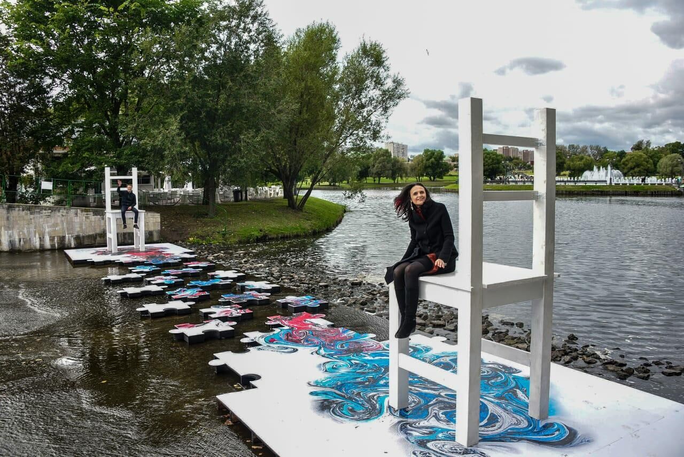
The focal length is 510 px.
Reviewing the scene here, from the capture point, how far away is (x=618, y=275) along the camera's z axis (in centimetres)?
1798

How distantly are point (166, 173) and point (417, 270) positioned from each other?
2447 centimetres

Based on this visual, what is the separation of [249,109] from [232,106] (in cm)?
95

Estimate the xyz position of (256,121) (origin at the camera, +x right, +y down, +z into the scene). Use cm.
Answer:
(-479, -601, 2883)

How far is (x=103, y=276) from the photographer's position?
14.2 meters

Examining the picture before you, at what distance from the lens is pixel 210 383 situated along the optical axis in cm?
653

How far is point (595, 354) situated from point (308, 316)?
17.2 ft

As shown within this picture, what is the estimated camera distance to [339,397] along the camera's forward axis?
5852mm

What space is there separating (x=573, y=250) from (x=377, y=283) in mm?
13126

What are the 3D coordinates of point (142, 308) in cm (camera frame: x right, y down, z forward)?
(-396, 158, 1019)

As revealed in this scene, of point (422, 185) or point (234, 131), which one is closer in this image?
point (422, 185)

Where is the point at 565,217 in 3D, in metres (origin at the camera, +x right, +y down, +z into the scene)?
(19.83, -1.00, 45.47)

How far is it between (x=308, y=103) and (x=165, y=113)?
1144 centimetres

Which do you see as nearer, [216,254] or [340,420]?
[340,420]

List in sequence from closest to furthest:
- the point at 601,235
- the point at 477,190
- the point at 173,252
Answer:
the point at 477,190
the point at 173,252
the point at 601,235

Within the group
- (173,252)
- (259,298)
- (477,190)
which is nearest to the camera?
(477,190)

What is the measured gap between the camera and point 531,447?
468 cm

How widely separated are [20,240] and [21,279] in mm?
7233

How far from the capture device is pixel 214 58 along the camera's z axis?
27.9m

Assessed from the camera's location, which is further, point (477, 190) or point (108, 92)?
point (108, 92)

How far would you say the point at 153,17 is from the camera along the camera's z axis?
2983 centimetres

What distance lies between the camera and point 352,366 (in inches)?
273

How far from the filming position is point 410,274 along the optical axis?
501 centimetres
